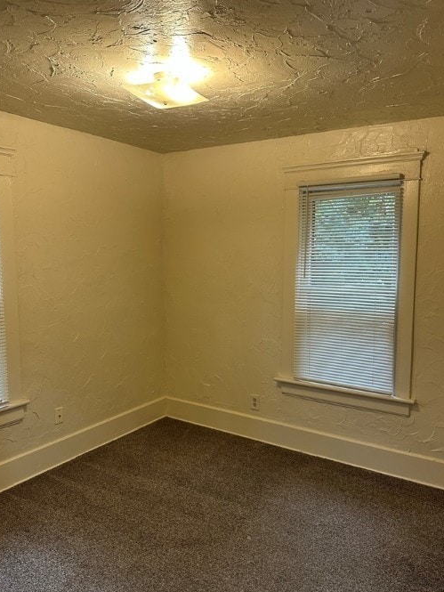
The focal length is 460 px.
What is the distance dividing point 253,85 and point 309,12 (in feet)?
2.51

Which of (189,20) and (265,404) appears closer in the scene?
(189,20)

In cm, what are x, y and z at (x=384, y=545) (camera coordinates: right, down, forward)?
(88, 134, 243)

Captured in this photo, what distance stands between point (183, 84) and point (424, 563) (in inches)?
105

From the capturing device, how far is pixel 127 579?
212 cm

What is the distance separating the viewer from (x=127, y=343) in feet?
12.6

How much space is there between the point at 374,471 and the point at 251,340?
1.33 metres

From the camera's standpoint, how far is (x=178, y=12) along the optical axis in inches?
65.3

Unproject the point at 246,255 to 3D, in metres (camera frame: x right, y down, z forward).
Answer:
(0.19, -0.33, 3.72)

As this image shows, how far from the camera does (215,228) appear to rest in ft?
12.7

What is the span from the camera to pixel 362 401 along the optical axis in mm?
3276

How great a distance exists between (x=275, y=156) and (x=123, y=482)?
102 inches

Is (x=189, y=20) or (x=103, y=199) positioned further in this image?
(x=103, y=199)

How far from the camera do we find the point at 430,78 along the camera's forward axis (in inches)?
89.8

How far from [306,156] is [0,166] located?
207 centimetres

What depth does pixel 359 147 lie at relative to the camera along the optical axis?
10.5ft

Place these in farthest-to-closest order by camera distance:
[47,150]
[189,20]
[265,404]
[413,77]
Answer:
[265,404] > [47,150] > [413,77] > [189,20]

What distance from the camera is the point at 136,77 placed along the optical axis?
2.29 m

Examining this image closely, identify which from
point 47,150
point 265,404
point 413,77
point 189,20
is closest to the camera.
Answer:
point 189,20

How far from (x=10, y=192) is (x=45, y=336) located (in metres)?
0.98

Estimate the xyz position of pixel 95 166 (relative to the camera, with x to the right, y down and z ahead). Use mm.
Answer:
(-949, -973, 3477)

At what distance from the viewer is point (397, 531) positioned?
2542 mm

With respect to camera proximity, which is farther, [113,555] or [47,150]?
[47,150]
